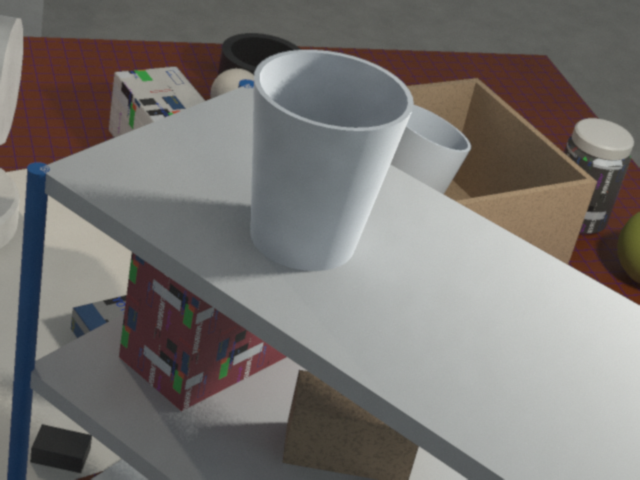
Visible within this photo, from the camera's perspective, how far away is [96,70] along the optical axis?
1.503 m

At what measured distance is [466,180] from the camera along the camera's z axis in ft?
4.650

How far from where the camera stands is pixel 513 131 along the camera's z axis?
4.385 ft

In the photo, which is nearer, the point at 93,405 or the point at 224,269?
the point at 224,269

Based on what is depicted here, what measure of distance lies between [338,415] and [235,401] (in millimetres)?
89

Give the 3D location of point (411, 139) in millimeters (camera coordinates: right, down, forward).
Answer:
(84, -92, 1229)

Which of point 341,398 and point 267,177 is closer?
point 267,177

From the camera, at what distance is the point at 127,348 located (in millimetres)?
852

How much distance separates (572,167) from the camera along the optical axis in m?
1.268

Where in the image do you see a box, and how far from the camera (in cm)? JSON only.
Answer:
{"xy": [342, 435], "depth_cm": 79.4}

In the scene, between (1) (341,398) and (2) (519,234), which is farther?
(2) (519,234)

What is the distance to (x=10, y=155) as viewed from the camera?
1330mm

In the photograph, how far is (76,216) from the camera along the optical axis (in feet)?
4.146

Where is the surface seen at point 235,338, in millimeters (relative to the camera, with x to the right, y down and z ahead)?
(-53, 61, 833)

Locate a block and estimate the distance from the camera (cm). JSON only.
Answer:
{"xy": [61, 448], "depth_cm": 99.1}

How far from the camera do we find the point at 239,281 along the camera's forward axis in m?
0.704

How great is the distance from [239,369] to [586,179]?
0.516 metres

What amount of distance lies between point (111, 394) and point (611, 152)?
686 millimetres
